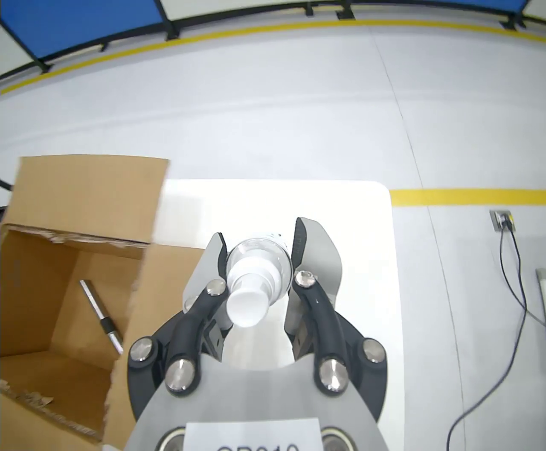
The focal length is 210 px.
Input: Between the point at (452, 324) and the table @ (341, 214), which is at greater depth?
Output: the point at (452, 324)
Input: Which object, the point at (424, 427) or the point at (167, 147), has more distance to the camera?
Output: the point at (167, 147)
Input: distance from camera to the point at (95, 311) in cm?
Output: 39.2 centimeters
